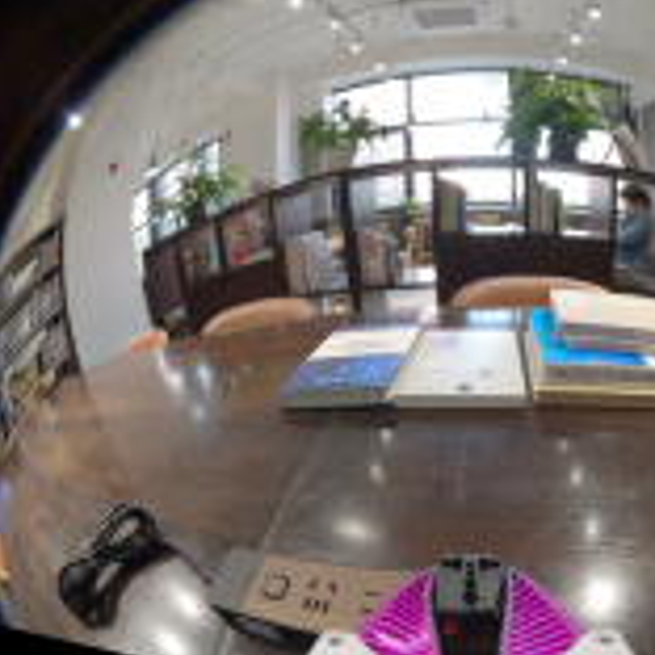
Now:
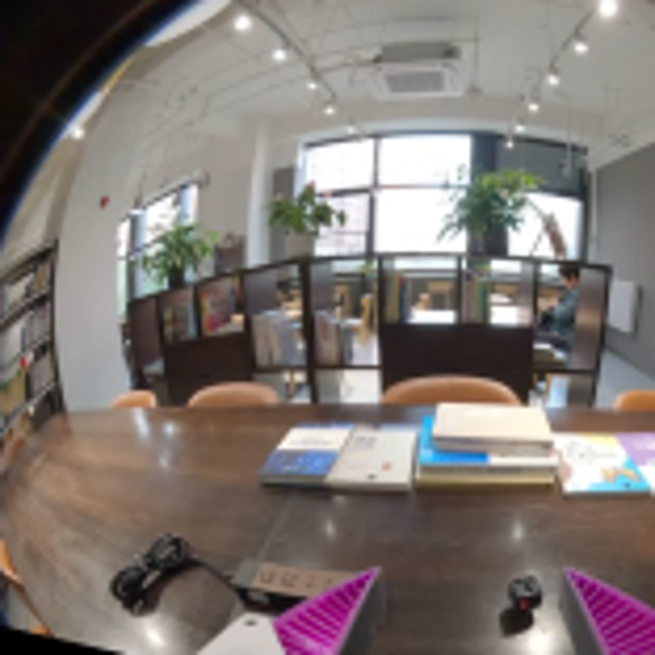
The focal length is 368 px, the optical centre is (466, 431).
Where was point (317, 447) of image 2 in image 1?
[370, 351]
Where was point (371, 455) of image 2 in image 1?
[456, 359]
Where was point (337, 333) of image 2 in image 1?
[385, 250]
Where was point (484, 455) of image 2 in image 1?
[637, 355]
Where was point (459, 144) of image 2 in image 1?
[496, 81]
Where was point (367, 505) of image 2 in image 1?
[462, 433]
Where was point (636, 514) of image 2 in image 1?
out of view
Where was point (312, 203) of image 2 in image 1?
[348, 120]
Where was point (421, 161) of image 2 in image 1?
[458, 98]
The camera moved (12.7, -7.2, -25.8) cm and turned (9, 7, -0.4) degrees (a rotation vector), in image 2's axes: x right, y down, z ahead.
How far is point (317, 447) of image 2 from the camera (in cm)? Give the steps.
Same point in image 1: (370, 351)
Lens distortion: too large to triangulate
Depth ≈ 76.7 cm
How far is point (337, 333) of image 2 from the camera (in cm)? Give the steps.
Same point in image 1: (385, 250)
Lens distortion: too large to triangulate
Depth ≈ 182.5 cm
